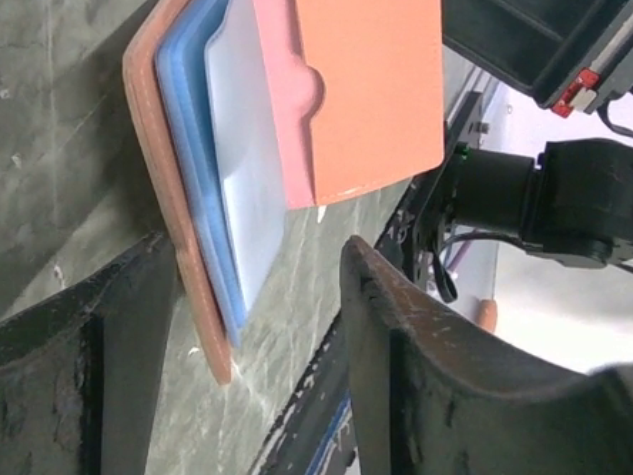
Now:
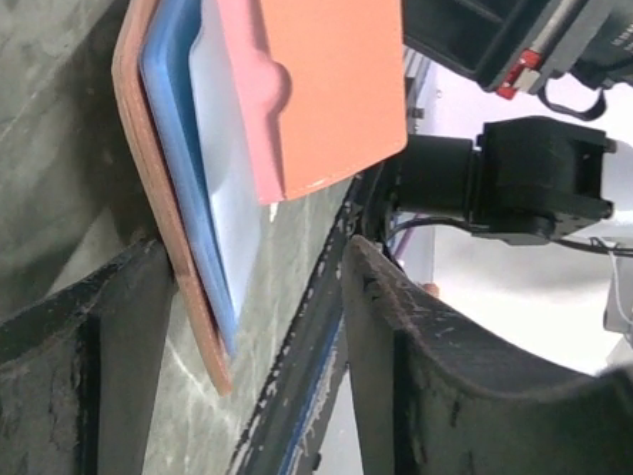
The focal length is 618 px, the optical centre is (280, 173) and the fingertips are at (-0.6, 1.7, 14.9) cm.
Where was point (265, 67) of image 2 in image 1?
[300, 72]
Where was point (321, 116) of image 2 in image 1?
[355, 123]
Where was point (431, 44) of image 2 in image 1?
[490, 59]
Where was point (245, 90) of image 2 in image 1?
[279, 93]
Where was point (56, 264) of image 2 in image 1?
[113, 243]
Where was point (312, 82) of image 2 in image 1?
[347, 88]
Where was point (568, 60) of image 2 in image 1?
[627, 82]
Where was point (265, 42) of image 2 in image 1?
[300, 46]
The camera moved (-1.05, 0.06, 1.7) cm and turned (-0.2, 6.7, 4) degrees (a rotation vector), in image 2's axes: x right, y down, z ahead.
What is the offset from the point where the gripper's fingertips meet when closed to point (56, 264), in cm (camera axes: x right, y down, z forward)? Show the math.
Same point in image 1: (113, 243)
Lens distortion: small, but the parallax is too slight for a reliable depth
Depth ≈ 14.6 cm
Right of the camera = (x - centre x) · depth / focal length = (56 - 280) · 14.6 / 618 = -5.3 cm
Down from the camera = (y - centre y) · depth / focal length = (264 - 173) · 14.6 / 618 = 2.1 cm
Offset = (right, down, depth) - fingertips = (-5.3, 2.1, 14.6) - (-0.6, 1.7, 14.9) = (-4.7, 0.4, -0.3) cm
Would closing now pinch that exact spot? maybe
